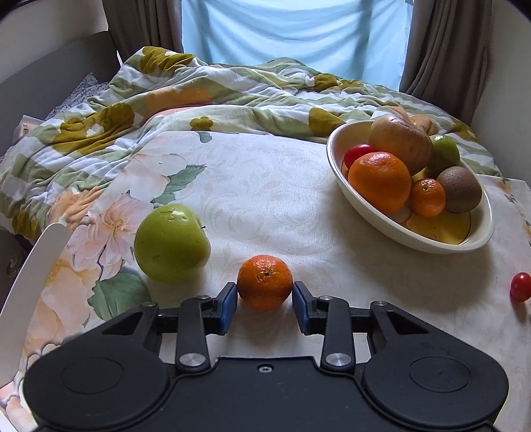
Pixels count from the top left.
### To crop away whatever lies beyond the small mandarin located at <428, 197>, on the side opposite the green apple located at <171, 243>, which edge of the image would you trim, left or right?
right

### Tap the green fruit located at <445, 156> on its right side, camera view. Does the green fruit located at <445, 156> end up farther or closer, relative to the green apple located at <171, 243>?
closer

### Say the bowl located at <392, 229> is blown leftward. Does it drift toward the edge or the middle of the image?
the middle

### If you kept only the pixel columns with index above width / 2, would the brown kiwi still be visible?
yes

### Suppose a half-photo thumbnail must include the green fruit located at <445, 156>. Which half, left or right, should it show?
right

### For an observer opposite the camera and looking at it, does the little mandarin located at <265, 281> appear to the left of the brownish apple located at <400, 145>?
no

